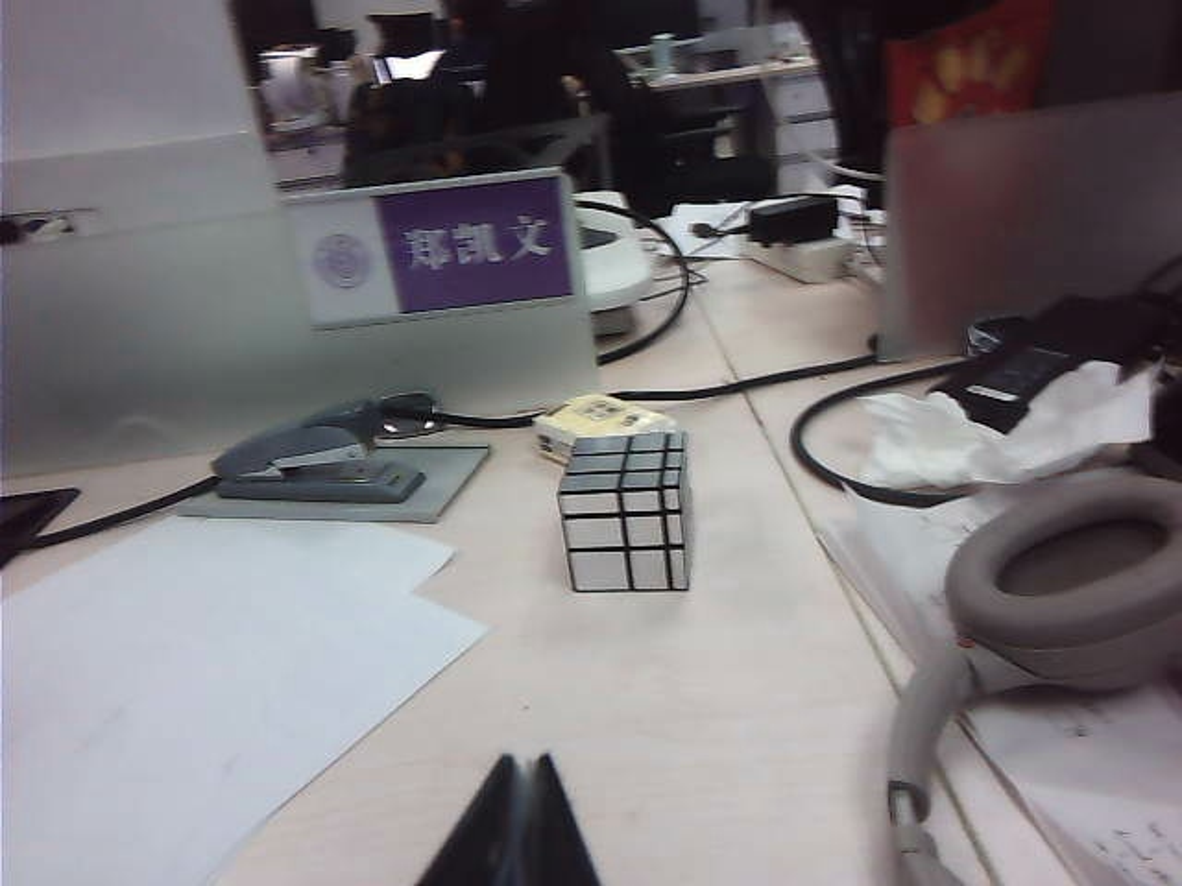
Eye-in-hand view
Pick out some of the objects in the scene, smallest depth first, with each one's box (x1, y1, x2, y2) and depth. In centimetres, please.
- white paper sheet: [822, 484, 1182, 886]; 27.6 cm
- gray headphones: [888, 474, 1182, 886]; 29.6 cm
- silver puzzle cube: [558, 432, 691, 591]; 38.2 cm
- white paper sheet: [4, 517, 484, 886]; 38.6 cm
- black cable: [789, 360, 964, 508]; 44.9 cm
- crumpled white tissue: [861, 362, 1156, 487]; 46.6 cm
- black electronic device: [933, 297, 1165, 432]; 50.7 cm
- gray stapler: [212, 401, 425, 504]; 51.6 cm
- gray flat plate: [175, 445, 489, 522]; 54.2 cm
- black electronic device: [0, 487, 79, 567]; 55.0 cm
- red bag: [885, 0, 1055, 126]; 57.6 cm
- black cable: [382, 406, 543, 430]; 59.6 cm
- black power adapter: [748, 196, 838, 247]; 84.5 cm
- white paper sheet: [657, 203, 750, 258]; 112.3 cm

